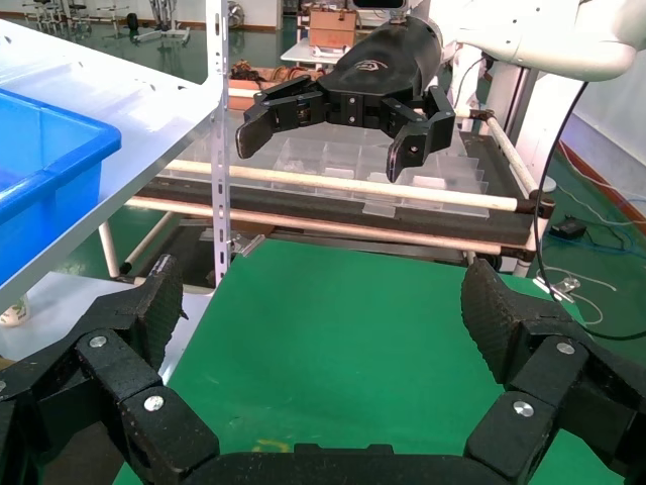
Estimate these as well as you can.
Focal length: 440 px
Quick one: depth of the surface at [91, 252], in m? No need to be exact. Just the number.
1.85

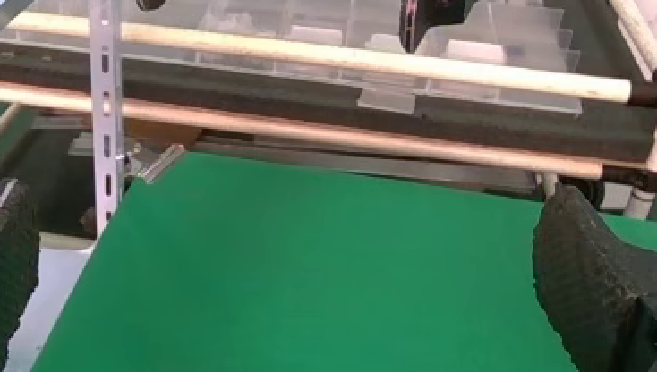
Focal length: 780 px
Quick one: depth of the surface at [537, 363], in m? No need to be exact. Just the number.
0.64

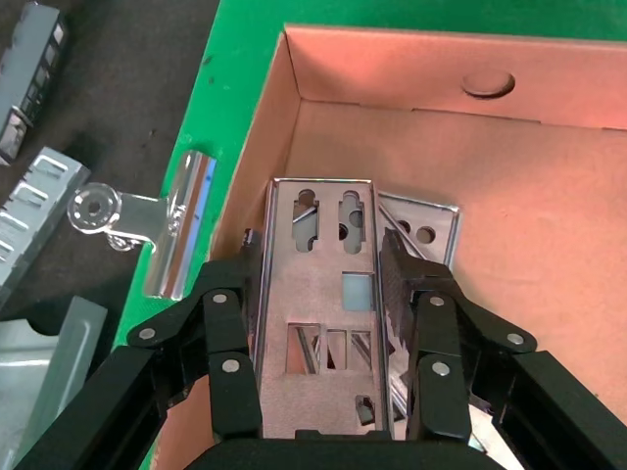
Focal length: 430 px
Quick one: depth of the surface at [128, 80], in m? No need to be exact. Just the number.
0.34

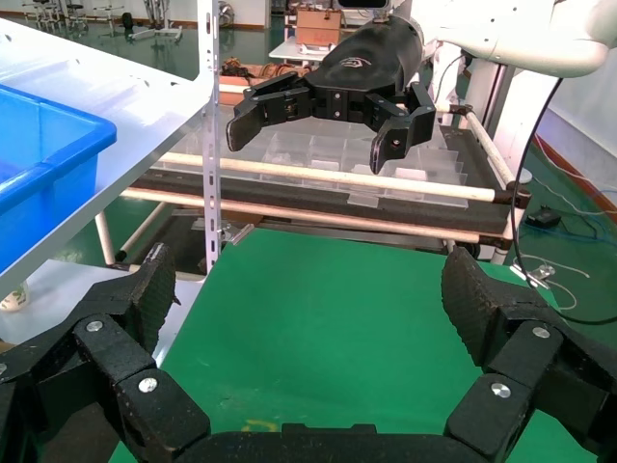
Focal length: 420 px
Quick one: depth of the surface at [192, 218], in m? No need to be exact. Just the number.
1.60

